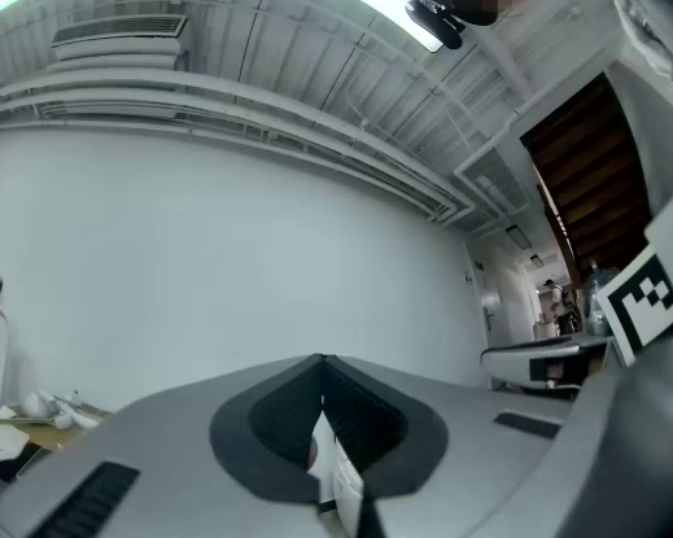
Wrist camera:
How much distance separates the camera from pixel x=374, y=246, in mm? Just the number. 1597
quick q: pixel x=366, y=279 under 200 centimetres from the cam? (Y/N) Y
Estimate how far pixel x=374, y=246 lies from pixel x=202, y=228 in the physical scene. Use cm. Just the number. 124.9
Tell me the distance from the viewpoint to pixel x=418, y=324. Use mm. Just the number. 1567
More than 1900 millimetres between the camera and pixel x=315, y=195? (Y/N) N
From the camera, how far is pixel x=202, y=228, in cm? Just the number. 96.9
